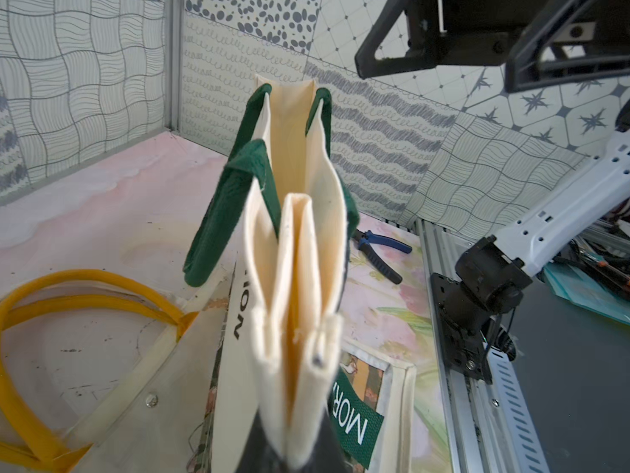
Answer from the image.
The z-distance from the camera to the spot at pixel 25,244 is 366 mm.
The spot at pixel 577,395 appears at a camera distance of 501 mm.
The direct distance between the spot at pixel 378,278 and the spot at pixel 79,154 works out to 638 mm.
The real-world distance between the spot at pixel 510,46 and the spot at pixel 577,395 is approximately 550 mm.
